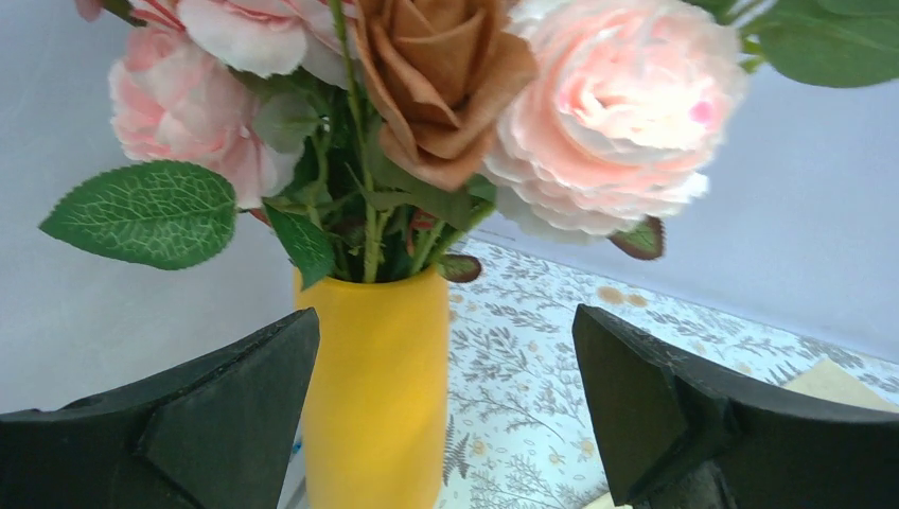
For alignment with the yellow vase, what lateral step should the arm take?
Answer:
Left 4.6 cm
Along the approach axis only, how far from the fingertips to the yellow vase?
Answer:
2.1 cm
